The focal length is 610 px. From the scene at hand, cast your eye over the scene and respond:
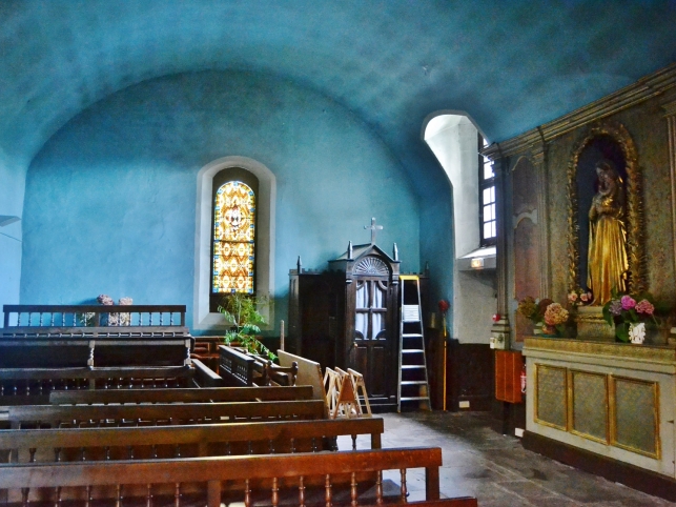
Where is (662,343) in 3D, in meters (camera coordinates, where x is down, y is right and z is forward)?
(0.74, 2.66, 4.99)

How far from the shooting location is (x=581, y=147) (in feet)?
20.0

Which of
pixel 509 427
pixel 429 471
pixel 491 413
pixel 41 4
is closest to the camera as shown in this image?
pixel 429 471

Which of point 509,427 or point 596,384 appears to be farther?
point 509,427

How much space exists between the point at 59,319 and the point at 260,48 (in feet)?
15.1

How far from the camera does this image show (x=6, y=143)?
23.6 feet

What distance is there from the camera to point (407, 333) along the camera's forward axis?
9.07 metres

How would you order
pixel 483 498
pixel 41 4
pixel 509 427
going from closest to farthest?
pixel 483 498, pixel 41 4, pixel 509 427

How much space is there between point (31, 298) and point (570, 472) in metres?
6.97

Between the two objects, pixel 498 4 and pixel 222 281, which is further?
pixel 222 281

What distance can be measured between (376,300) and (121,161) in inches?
165

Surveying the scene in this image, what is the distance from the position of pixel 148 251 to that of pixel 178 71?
8.88 feet

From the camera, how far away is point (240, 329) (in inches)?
340

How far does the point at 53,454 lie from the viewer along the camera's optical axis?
3.27 metres

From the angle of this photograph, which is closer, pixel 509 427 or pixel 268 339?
pixel 509 427

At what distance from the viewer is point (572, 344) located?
5681 millimetres

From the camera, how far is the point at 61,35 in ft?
20.7

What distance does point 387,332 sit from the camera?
28.9 feet

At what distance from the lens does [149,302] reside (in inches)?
340

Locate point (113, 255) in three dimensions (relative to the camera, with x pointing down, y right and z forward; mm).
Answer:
(22, -3199, 8592)

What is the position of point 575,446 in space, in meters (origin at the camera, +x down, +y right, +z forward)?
(1.78, 2.19, 5.60)

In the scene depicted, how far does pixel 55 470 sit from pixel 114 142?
7.34 meters

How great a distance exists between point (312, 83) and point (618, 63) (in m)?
5.07
